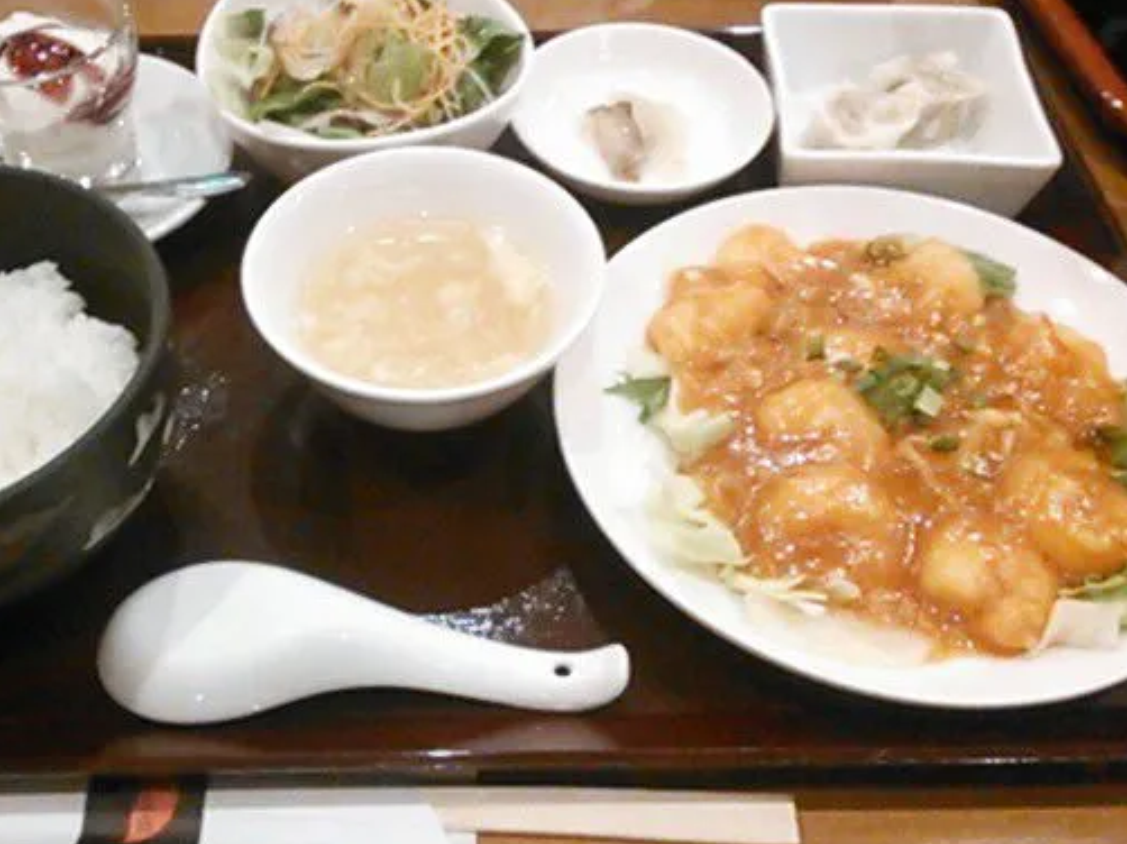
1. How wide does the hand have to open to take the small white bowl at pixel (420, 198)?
approx. 108 millimetres
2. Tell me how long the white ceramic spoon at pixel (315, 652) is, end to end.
approx. 137 millimetres
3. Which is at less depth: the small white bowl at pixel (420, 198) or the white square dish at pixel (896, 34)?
the small white bowl
